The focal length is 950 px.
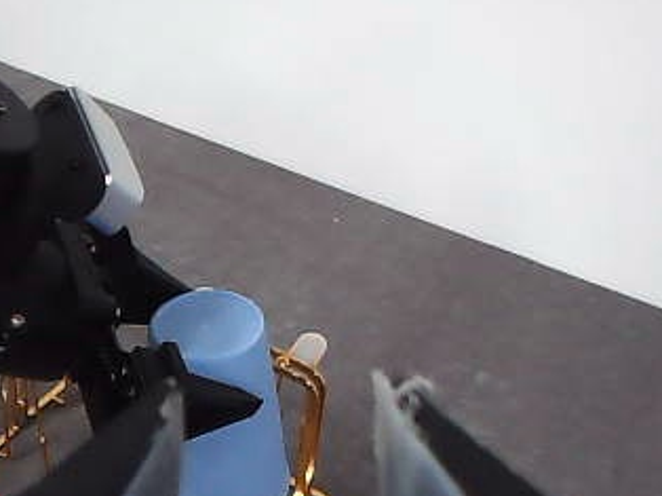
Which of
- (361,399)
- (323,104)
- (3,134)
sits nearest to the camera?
(3,134)

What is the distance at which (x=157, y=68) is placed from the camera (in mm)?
1016

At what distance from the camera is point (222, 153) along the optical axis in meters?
1.014

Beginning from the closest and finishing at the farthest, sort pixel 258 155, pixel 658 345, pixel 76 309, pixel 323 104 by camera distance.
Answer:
pixel 76 309
pixel 658 345
pixel 323 104
pixel 258 155

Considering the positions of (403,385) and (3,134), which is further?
(403,385)

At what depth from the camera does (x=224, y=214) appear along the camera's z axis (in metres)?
0.923

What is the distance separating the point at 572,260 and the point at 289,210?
278mm

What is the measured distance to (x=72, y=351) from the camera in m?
0.370

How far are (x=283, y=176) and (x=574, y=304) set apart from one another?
1.055ft

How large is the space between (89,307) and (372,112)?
60.9 cm

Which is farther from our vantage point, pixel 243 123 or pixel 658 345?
pixel 243 123

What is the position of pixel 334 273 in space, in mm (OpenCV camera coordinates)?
(3, 23, 872)

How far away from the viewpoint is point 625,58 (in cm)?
79.8

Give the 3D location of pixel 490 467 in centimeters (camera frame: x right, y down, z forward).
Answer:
(1.7, 2.4, 10.6)

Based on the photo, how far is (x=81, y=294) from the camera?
1.174 ft

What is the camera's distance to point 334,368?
0.772m

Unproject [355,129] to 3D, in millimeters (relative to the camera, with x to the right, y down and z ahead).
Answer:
(24, -119, 950)

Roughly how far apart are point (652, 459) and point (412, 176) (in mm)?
352

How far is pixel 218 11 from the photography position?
3.096ft

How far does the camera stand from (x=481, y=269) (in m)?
0.911

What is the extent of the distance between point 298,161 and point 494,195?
21.1 cm

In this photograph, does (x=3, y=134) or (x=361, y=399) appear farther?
(x=361, y=399)

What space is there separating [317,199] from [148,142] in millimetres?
197
